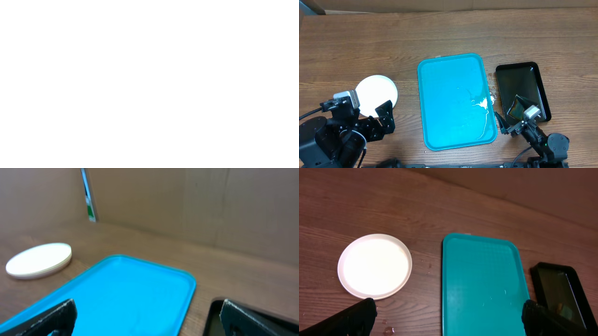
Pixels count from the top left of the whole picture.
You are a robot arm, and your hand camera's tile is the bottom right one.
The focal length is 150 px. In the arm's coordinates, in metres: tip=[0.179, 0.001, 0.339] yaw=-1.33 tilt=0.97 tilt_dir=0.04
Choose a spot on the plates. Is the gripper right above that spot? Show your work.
Plates: pixel (375, 266)
Spot straight below the gripper: (409, 324)
Gap right in the image: about -0.112 m
Gap up in the image: about 0.144 m
Image right, in the arm's axes = (cos(yaw), sin(yaw)) = (cos(-1.33), sin(-1.33)) = (0.238, -0.971)
Image up, in the arm's axes = (-sin(yaw), cos(yaw)) = (0.971, 0.238)
Move = gap right * image right + gap up * image up = -0.112 * (0.238, -0.971) + 0.144 * (0.971, 0.238) = (0.113, 0.143) m
New position = tip + move = (0.179, 0.001) + (0.113, 0.143) = (0.292, 0.144) m
Length of the move = sqrt(0.113^2 + 0.143^2) = 0.182 m
Lined up (within 0.02 m)? 0.182 >= 0.02, so no
